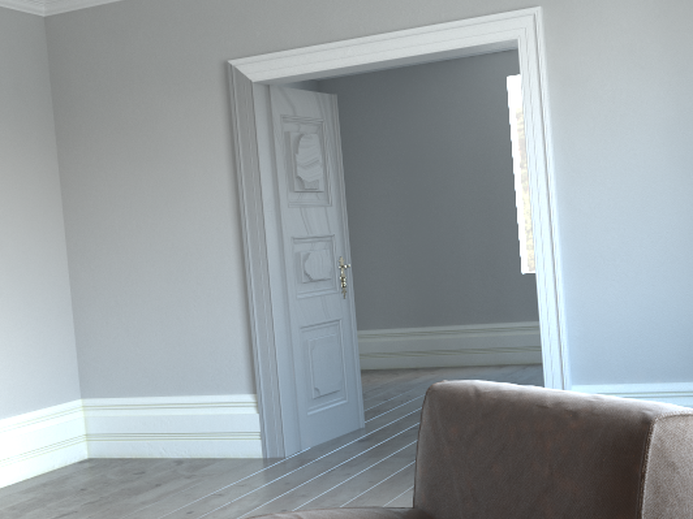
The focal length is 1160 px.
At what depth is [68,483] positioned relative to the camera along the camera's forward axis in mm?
6051

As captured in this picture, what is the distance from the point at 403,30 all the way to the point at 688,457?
414 cm

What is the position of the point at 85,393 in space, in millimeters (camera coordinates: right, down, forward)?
(-1572, 807, 6846)

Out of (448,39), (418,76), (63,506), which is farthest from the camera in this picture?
(418,76)

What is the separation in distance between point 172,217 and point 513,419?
441cm

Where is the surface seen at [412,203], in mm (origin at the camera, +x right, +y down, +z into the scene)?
(574, -490, 10261)

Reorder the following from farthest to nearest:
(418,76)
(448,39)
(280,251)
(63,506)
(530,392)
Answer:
1. (418,76)
2. (280,251)
3. (448,39)
4. (63,506)
5. (530,392)

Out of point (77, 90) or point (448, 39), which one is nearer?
point (448, 39)

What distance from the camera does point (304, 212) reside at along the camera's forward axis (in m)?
6.70

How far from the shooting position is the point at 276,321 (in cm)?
635

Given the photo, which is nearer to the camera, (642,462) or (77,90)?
(642,462)

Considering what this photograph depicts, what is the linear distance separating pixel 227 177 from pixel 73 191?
104cm

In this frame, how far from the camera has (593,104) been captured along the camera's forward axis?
18.5 feet

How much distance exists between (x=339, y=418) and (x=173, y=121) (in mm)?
2007

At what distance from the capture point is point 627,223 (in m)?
5.60

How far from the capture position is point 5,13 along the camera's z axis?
6.50 m

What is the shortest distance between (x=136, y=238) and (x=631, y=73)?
9.44 ft

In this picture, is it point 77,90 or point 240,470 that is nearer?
point 240,470

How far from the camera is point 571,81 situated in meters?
5.68

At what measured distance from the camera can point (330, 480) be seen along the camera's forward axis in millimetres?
5603

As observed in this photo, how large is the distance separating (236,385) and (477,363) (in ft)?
13.2

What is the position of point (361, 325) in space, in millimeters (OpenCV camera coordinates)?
(132, 605, 10498)

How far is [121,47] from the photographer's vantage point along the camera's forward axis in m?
6.63
